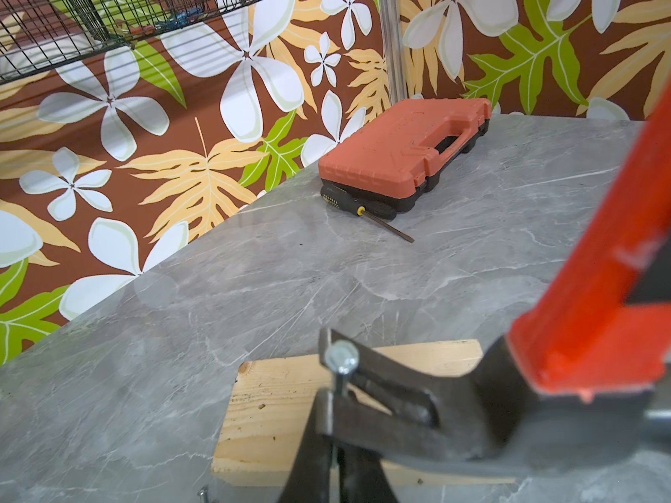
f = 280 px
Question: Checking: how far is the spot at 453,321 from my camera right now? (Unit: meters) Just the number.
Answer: 0.276

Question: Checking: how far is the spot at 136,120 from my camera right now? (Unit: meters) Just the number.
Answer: 0.433

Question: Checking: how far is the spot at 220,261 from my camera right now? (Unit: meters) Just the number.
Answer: 0.451

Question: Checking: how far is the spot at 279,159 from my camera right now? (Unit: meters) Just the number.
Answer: 0.615

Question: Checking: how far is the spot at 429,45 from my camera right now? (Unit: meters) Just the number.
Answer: 0.657

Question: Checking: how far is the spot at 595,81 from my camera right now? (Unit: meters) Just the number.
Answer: 0.490

